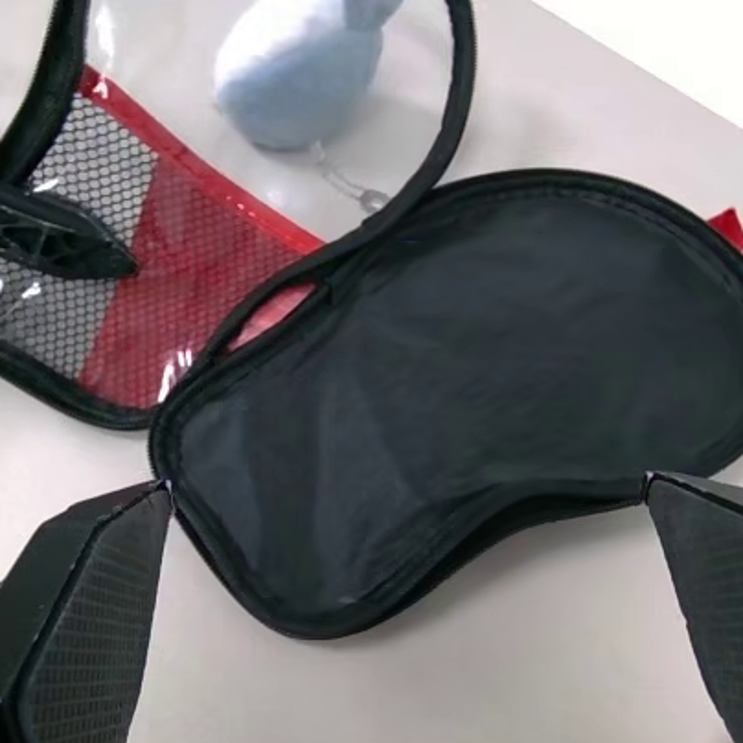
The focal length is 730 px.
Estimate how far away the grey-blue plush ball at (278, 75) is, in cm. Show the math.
Real span: about 7.6 cm
Endpoints: (214, 75), (372, 75)
Apparent span = 372 - 214 = 158 px
Depth = focal length * real span / apparent span = 730 * 7.6 / 158 = 35.1 cm
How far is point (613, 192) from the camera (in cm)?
32.3
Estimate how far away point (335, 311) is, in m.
0.303
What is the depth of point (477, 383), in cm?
28.4
